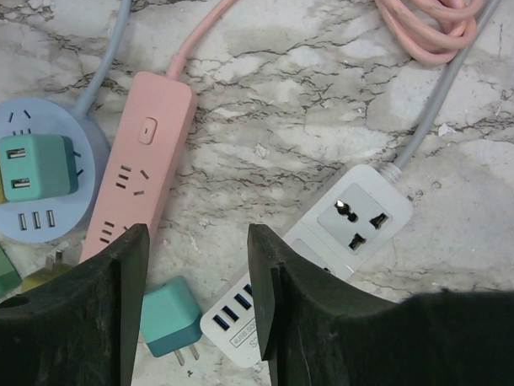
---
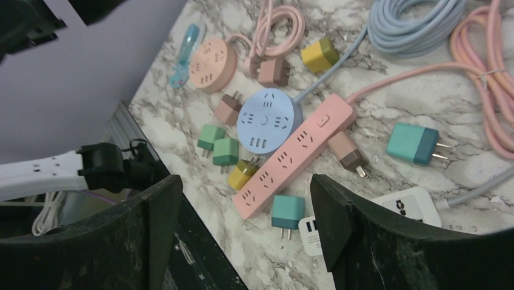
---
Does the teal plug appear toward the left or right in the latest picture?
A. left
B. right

B. right

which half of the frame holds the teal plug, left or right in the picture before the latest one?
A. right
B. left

B. left

